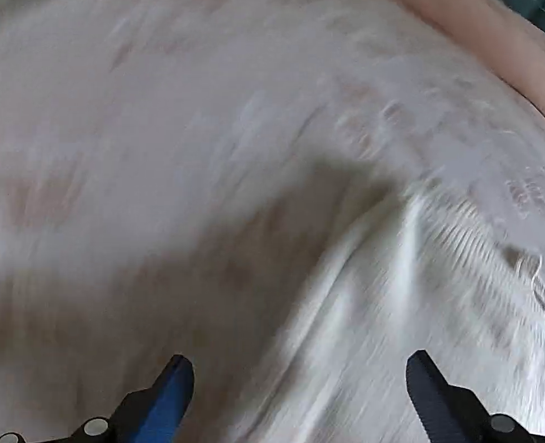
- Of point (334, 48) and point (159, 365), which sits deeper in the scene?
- point (334, 48)
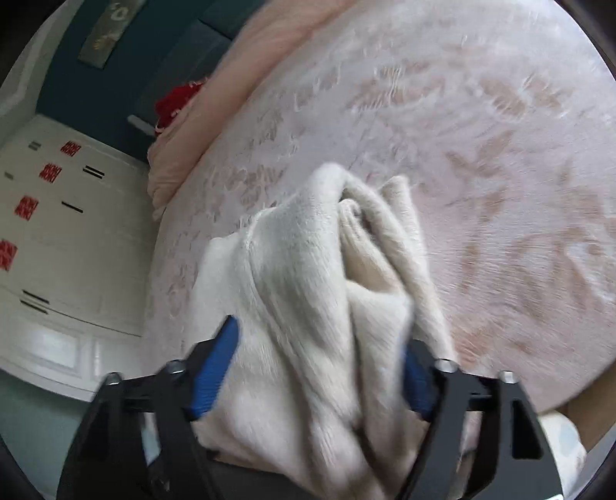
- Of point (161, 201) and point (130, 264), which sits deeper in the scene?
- point (130, 264)
